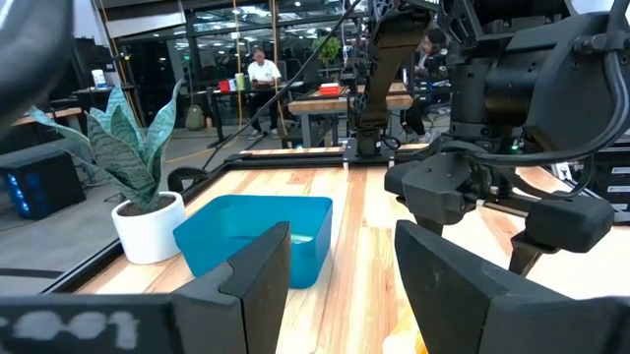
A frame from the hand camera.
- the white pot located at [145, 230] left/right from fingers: 248 mm left
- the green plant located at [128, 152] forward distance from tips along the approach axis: 281 mm
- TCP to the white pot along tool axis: 289 mm
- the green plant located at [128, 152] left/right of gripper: left
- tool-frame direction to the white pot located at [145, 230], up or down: down
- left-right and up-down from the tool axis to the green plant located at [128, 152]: 244 mm left, then 46 mm down
